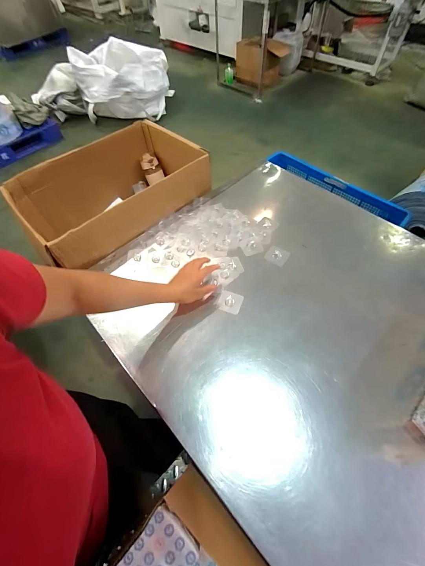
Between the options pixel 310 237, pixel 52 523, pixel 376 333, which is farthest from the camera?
pixel 310 237

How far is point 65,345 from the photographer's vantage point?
141.9 cm

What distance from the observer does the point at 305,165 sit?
1476 mm

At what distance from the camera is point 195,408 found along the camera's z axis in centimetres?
50.3

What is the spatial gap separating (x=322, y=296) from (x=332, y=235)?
302 mm

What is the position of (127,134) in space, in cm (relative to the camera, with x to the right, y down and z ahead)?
(-32.0, -56.1, 97.7)

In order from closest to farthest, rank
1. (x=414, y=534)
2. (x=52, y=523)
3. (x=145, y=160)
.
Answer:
(x=52, y=523)
(x=414, y=534)
(x=145, y=160)

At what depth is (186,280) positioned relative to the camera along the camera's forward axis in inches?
22.54

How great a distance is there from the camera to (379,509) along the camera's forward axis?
41.6 cm

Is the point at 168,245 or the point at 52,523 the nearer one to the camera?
the point at 52,523

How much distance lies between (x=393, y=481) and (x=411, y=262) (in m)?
0.545

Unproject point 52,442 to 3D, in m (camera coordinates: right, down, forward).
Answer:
(-0.138, 0.139, 0.224)

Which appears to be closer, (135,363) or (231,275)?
(135,363)

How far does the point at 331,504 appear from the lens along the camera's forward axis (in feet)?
1.394

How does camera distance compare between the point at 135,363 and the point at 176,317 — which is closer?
the point at 135,363

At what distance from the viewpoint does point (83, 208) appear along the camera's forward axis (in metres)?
0.971

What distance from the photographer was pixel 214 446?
1.533ft

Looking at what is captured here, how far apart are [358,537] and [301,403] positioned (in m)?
0.199

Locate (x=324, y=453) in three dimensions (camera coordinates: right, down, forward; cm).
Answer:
(20.2, 30.7, 46.7)

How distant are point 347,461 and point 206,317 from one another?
14.96 inches

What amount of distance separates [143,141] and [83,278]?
0.808 metres

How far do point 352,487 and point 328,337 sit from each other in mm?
262

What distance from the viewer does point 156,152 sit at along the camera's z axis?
3.344 feet
